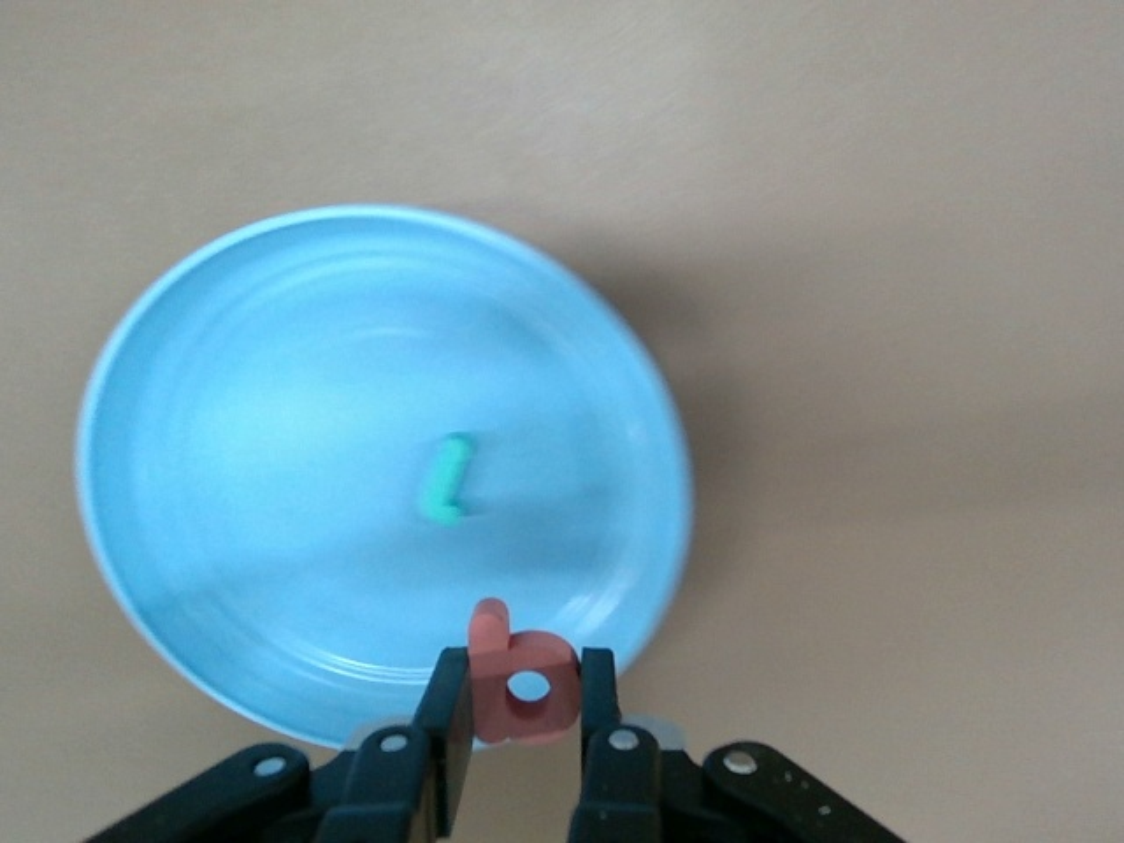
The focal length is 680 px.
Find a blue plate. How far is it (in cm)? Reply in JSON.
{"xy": [369, 420], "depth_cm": 23.2}
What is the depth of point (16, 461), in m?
0.240
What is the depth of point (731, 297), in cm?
23.1
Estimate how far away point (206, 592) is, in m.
0.242
